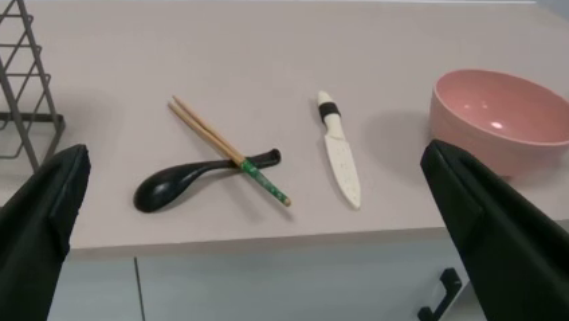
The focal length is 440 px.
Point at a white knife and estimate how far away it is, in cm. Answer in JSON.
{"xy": [338, 149], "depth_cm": 48.3}
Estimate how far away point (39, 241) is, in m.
0.094
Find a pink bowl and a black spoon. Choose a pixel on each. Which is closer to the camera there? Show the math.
Pink bowl: at (502, 117), depth ≈ 51.4 cm
Black spoon: at (163, 187), depth ≈ 40.7 cm
Compare the depths: 40.7 < 51.4
Closer: black spoon
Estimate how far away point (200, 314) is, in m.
0.491
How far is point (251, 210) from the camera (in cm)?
41.9
